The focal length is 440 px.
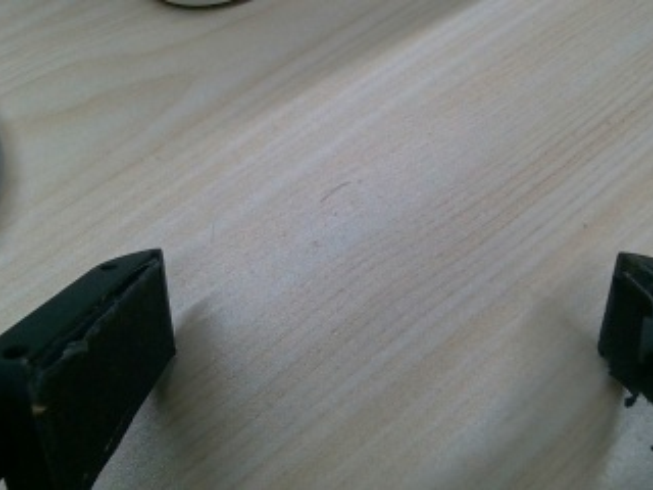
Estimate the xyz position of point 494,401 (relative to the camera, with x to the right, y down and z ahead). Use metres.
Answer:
(0.034, 0.032, 0.088)

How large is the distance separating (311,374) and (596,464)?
2.28 inches

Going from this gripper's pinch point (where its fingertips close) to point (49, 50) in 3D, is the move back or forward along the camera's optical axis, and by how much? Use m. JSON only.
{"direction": "forward", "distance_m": 0.029}

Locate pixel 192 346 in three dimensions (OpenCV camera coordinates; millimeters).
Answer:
(-29, 22, 96)

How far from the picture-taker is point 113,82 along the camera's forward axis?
13.3cm

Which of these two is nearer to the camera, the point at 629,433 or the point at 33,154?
the point at 629,433

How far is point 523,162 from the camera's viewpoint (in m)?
0.11

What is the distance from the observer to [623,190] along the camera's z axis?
0.11 meters

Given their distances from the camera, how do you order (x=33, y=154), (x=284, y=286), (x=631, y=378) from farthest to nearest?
(x=33, y=154) → (x=284, y=286) → (x=631, y=378)

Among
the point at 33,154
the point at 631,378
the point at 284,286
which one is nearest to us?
the point at 631,378

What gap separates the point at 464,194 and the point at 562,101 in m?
0.04

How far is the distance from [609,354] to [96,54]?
0.527ft

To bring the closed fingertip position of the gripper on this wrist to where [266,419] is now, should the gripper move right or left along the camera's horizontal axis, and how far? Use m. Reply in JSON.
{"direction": "left", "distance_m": 0.027}

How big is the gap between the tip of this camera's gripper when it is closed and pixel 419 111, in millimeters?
47

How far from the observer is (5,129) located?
0.13 m

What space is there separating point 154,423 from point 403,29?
0.13 metres

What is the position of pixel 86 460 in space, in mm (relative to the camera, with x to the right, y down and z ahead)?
(-33, 30, 62)

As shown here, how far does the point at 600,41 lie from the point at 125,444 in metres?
0.17

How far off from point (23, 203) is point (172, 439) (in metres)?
0.07

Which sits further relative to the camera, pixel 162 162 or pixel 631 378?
pixel 162 162

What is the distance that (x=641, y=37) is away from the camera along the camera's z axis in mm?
133

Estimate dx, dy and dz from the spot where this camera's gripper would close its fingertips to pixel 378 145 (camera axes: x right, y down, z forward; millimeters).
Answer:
(-1, -33, 6)

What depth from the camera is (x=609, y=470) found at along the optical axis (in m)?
0.08

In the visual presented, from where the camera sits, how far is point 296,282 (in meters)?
0.10

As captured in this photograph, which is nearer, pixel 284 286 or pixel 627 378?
pixel 627 378

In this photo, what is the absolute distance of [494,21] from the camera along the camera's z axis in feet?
0.46

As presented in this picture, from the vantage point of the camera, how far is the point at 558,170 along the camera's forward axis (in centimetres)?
11.3
